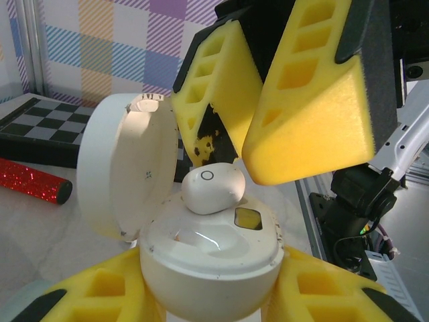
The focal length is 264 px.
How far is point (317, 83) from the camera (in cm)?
6.6
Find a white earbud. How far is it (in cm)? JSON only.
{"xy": [210, 189], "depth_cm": 7.8}
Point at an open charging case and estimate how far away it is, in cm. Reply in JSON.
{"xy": [208, 251], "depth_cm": 7.2}
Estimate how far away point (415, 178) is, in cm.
75.9
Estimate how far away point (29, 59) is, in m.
0.687
